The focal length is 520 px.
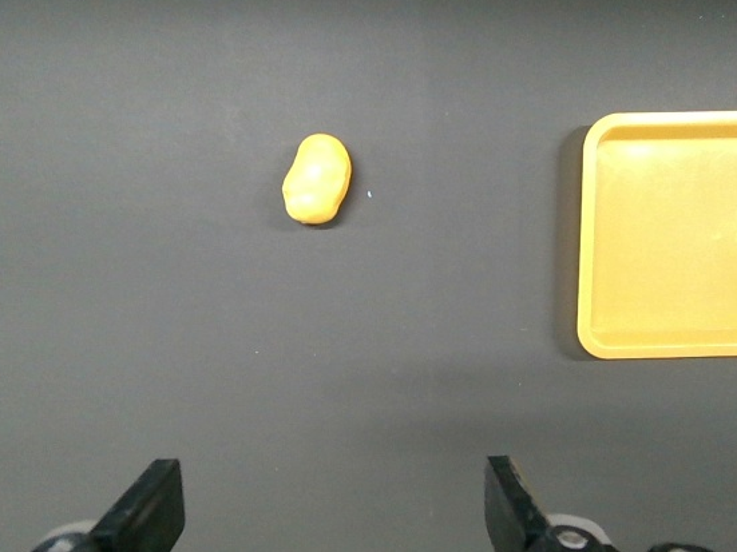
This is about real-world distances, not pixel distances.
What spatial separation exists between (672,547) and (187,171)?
1.844 feet

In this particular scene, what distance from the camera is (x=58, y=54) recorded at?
21.96 inches

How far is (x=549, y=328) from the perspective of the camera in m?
0.58

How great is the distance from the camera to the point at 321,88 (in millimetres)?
563

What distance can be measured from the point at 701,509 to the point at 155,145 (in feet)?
2.49

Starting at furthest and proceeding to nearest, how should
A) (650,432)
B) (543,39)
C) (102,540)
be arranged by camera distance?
(650,432) → (543,39) → (102,540)

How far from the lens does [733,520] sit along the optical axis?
606mm

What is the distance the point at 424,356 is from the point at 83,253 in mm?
400

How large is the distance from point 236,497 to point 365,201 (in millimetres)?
379

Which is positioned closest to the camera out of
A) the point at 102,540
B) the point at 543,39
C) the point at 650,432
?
the point at 102,540

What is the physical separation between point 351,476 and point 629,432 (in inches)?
12.98

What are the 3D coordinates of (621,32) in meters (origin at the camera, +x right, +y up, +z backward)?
(0.269, 0.259, -0.557)

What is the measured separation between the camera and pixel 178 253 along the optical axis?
57.7 centimetres

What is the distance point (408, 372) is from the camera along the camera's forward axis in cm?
58.9

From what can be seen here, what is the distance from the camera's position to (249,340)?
586 mm

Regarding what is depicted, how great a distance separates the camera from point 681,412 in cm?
59.4

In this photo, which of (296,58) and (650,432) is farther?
(650,432)

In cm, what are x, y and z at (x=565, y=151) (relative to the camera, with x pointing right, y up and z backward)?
(21.4, 13.5, -56.8)

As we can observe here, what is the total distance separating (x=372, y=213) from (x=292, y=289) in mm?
123

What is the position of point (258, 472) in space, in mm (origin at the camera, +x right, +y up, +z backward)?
(-129, -231, -599)

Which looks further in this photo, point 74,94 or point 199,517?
point 199,517

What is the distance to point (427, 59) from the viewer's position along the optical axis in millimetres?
560
